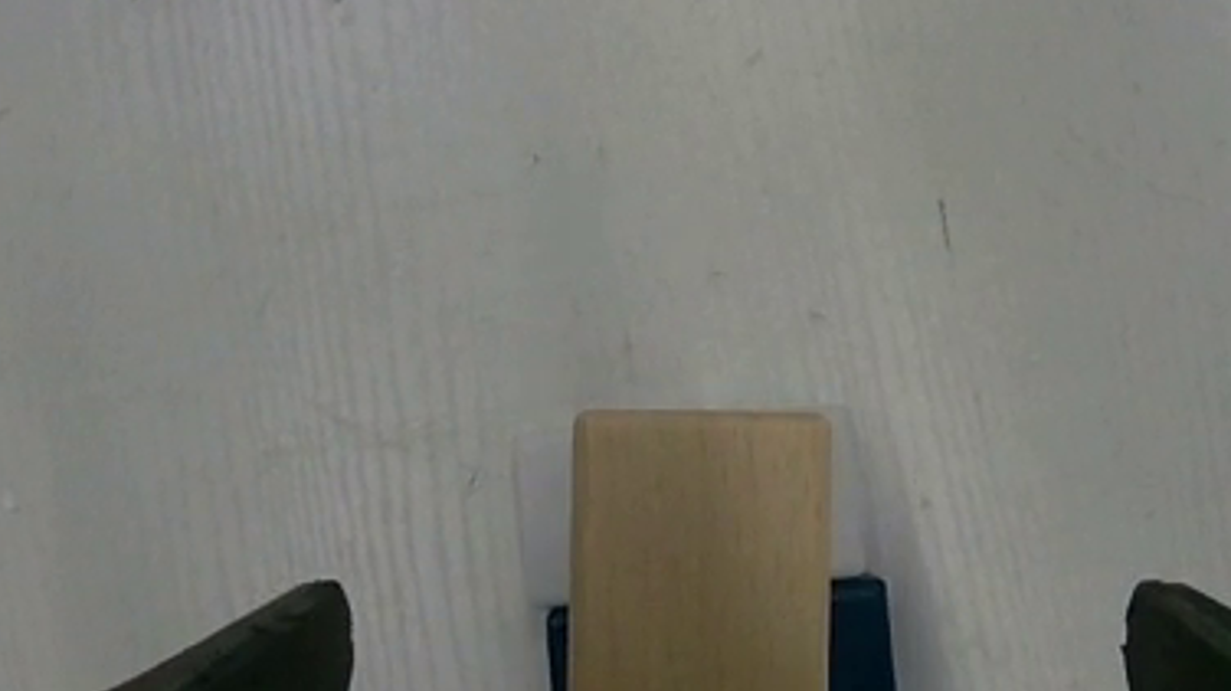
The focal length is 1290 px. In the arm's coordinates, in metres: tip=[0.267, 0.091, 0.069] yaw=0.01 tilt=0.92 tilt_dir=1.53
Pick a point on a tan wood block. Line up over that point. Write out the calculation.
Tan wood block: at (702, 509)
Going straight down, the gripper lands at: (747, 584)
Error right in the image ≈ -0.006 m
Error up in the image ≈ 0.009 m
Image right, in the arm's axes = (cos(yaw), sin(yaw)) = (cos(0.01), sin(0.01)) = (1.000, 0.010)
Image up, in the arm's axes = (-sin(yaw), cos(yaw)) = (-0.010, 1.000)
Move = error right * image right + error up * image up = -0.006 * (1.000, 0.010) + 0.009 * (-0.010, 1.000) = (-0.006, 0.009) m
Goal = tip + move = (0.267, 0.091) + (-0.006, 0.009) = (0.261, 0.100) m
Distance to move = sqrt((-0.006)^2 + 0.009^2) = 0.011 m
Lined up before moving (within 0.02 m)? 0.011 < 0.02, so yes
